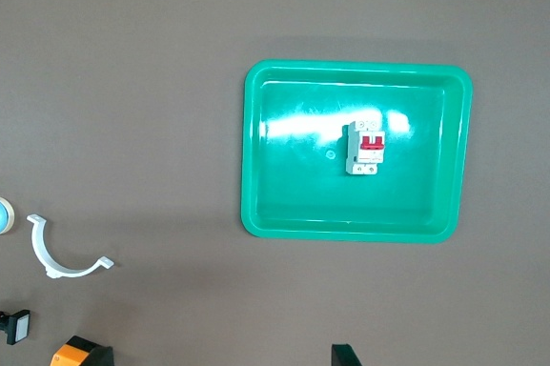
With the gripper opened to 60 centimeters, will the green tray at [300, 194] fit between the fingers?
Yes
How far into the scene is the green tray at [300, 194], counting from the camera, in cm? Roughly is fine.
About 59 centimeters
